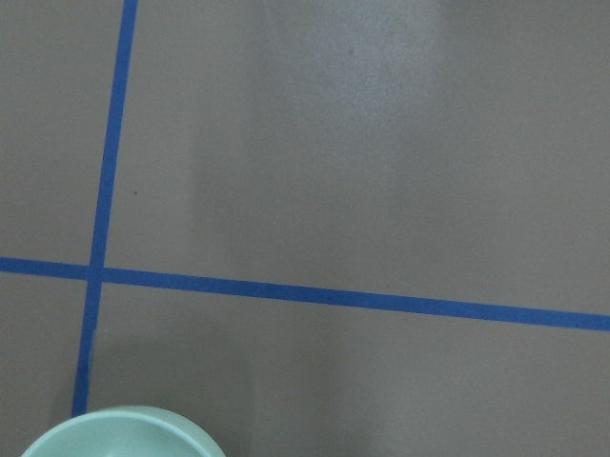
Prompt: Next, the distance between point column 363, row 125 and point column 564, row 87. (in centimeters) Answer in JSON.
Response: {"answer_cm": 13.3}

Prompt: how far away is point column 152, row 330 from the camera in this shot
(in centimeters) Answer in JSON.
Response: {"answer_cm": 29.1}

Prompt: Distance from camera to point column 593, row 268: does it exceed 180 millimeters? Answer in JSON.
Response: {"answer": true}

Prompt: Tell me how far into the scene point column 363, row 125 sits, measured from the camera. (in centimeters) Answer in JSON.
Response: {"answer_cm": 29.1}

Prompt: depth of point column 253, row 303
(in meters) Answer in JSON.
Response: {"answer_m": 0.288}

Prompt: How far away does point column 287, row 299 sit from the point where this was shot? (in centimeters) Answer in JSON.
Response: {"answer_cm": 28.7}

